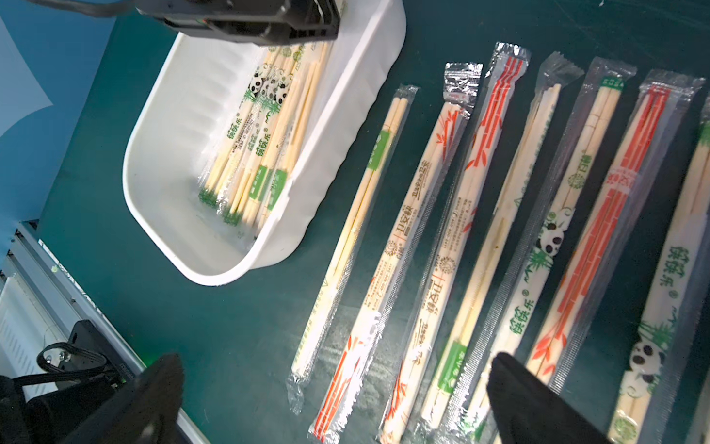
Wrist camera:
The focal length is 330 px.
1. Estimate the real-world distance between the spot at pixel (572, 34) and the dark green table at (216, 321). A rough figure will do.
I'd say 32 cm.
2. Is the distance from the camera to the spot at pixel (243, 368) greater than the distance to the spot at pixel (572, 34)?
yes
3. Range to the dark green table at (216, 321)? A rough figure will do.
I'd estimate 28 cm.
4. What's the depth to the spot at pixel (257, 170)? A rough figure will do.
Close to 28 cm.
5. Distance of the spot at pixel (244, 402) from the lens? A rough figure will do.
Its depth is about 26 cm.
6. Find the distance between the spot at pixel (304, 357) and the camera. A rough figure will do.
24 cm, roughly.
